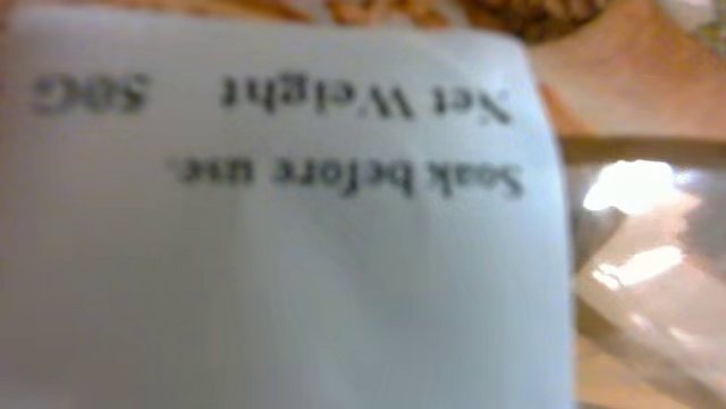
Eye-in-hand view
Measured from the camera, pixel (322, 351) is 56 mm away.
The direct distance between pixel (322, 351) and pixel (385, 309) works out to 12 mm.
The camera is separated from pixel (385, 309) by 59 mm.
